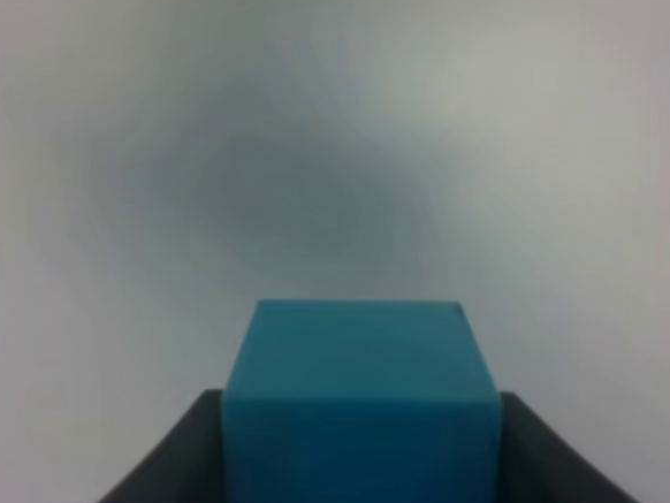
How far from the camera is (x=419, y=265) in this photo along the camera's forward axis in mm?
271

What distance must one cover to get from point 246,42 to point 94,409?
167mm

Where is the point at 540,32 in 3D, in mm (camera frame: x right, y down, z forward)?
(71, -76, 242)

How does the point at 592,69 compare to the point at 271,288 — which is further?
the point at 271,288

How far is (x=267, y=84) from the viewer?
0.830ft

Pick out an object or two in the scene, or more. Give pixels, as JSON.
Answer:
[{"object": "cyan block", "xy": [359, 394]}]

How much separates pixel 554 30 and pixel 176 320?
180mm

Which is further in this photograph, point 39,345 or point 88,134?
point 39,345

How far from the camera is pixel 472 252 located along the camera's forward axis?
0.880 feet

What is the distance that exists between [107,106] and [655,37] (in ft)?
0.641

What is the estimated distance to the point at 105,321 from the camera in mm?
288

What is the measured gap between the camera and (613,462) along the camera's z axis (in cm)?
29.1

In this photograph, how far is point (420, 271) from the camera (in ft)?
0.892

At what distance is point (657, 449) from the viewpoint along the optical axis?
28.8cm

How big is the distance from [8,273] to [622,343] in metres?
0.244

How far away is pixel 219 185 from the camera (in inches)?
10.49

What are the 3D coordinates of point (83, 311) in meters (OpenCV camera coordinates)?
(-0.102, 0.024, 0.288)
